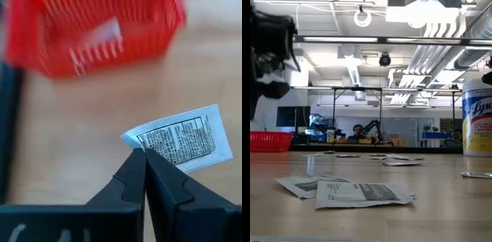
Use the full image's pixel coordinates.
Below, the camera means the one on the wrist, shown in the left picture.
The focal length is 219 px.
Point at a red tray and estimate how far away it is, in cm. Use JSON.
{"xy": [92, 30], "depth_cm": 24.3}
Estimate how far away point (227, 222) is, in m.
0.037
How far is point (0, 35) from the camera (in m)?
0.260
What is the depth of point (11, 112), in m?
0.218
